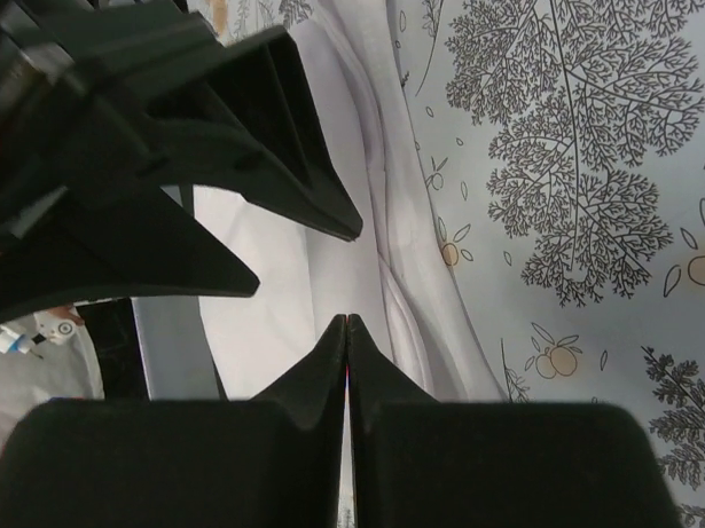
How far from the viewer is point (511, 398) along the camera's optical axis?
0.573 feet

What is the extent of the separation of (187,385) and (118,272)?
1.557 ft

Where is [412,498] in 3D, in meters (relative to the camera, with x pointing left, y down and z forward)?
(-0.004, 0.016, 0.030)

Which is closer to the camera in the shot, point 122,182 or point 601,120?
point 122,182

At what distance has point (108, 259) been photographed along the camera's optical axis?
5.96 inches

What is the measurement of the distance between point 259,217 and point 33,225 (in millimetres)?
143

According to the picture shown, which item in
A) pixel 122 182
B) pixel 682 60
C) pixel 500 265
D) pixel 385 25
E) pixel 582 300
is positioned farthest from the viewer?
pixel 385 25

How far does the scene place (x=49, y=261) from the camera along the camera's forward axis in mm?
136

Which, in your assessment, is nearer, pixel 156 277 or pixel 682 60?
pixel 682 60

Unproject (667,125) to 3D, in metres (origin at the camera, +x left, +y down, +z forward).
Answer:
(-0.086, -0.038, 0.122)

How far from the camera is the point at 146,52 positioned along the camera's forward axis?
0.087m

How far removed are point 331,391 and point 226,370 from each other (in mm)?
248

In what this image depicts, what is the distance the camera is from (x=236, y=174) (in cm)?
12.1

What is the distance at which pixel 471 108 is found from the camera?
17.3 centimetres

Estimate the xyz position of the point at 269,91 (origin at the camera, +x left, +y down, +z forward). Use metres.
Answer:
(0.026, -0.054, 0.139)

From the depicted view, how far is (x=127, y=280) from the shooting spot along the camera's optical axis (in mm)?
153

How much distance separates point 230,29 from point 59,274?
27.1cm

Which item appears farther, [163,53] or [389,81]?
[389,81]

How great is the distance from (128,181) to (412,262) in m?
0.143

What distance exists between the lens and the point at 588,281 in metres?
0.145

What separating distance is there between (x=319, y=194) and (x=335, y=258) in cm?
6.4

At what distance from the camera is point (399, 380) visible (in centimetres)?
9.0

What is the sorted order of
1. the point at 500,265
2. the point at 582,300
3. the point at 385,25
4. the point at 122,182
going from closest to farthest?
the point at 122,182
the point at 582,300
the point at 500,265
the point at 385,25
